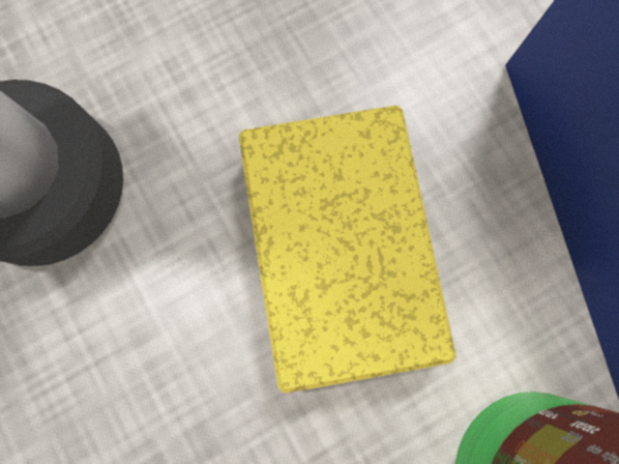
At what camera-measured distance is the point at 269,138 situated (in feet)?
0.749

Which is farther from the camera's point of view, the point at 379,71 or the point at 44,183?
the point at 379,71

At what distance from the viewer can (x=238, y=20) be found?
0.899 ft

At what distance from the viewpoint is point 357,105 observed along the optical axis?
266mm

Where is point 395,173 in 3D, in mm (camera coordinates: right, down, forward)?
(37, -25, 226)

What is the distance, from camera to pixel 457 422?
0.239m

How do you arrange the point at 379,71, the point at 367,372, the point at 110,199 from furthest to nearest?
1. the point at 379,71
2. the point at 110,199
3. the point at 367,372

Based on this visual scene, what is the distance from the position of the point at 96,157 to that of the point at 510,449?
202 millimetres

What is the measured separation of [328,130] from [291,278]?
0.066 meters

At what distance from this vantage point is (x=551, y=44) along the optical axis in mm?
225

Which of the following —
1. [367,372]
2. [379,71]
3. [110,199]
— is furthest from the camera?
[379,71]

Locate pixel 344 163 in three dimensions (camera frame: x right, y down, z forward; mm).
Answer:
(15, -29, 226)

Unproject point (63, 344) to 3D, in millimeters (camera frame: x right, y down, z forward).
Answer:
(-115, 53, 245)

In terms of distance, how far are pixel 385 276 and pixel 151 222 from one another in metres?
0.117

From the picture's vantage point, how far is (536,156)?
0.856 ft

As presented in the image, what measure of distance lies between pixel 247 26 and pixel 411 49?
0.086 meters

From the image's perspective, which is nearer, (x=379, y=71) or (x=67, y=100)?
(x=67, y=100)

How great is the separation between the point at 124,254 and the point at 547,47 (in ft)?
0.704

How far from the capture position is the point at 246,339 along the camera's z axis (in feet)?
0.805

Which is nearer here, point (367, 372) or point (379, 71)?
point (367, 372)

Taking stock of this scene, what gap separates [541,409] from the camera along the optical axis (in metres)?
0.204

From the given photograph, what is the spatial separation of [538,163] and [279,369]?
16.2 cm

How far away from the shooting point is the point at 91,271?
9.87 inches
